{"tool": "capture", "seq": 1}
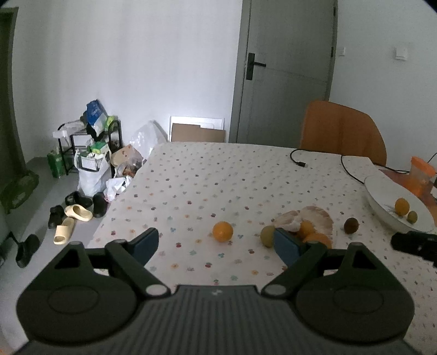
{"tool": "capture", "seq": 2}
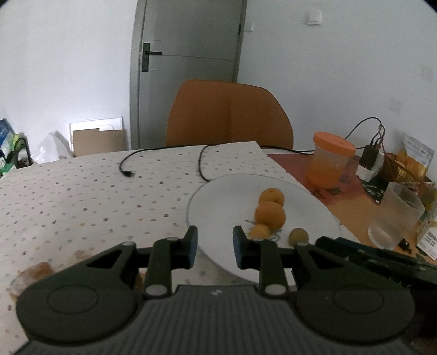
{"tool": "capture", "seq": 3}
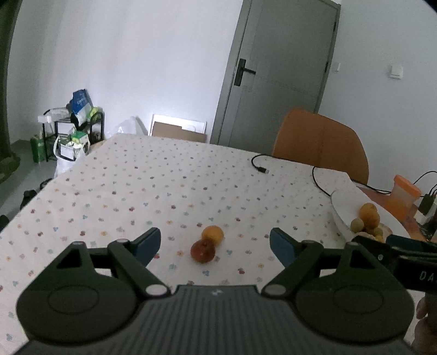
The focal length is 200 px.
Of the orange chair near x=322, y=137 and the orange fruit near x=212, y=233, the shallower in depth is the orange fruit.
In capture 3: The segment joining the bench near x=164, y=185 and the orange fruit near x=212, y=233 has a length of 13.0 centimetres.
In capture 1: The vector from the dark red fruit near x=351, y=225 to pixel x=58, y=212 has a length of 159.5 centimetres.
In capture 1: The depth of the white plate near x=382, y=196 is 35.1 centimetres.
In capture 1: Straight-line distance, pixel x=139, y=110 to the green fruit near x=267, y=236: 169.2 centimetres.
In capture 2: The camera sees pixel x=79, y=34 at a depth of 92.0 centimetres.
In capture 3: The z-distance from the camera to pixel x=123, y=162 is 34.1 centimetres.
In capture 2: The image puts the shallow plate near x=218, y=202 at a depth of 28.4 centimetres.
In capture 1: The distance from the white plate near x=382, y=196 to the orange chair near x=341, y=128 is 49.1 centimetres.
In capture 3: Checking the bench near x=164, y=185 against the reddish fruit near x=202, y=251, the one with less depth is the reddish fruit.
